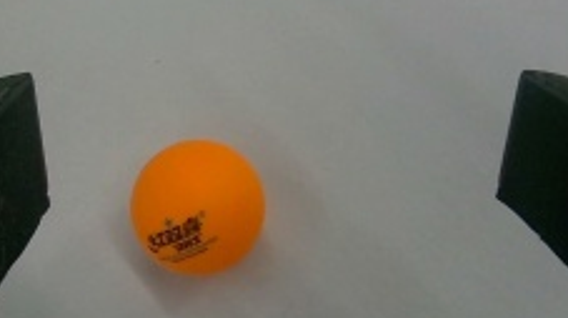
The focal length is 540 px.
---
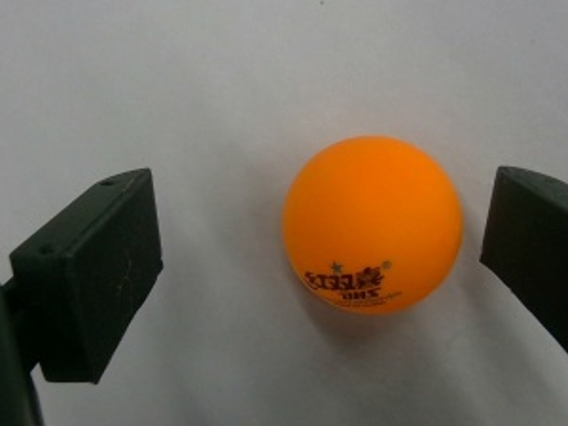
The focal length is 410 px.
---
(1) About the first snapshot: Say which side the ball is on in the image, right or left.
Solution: left
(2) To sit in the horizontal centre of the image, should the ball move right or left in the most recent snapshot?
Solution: left
